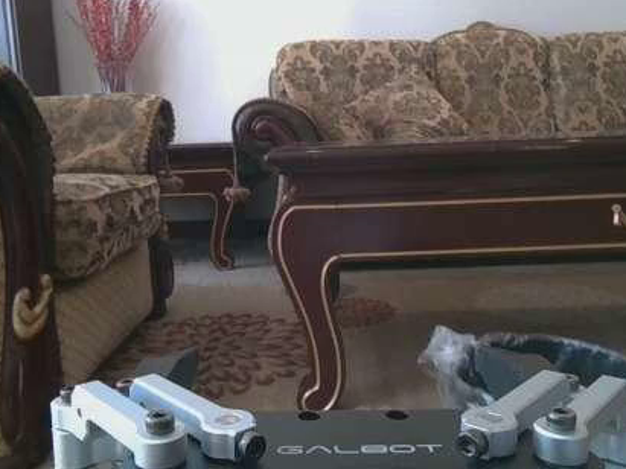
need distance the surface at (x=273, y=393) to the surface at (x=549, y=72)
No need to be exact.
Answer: about 2.2 meters
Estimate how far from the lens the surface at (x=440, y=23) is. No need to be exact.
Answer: about 3.0 meters
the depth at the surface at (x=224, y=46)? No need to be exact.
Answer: about 3.1 meters
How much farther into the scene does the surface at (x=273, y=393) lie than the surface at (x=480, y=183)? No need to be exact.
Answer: about 0.2 meters
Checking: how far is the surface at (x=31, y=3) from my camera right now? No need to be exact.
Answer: about 2.8 meters
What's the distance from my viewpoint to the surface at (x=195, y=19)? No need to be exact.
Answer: about 3.0 meters
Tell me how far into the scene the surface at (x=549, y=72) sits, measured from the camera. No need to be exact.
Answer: about 2.8 meters
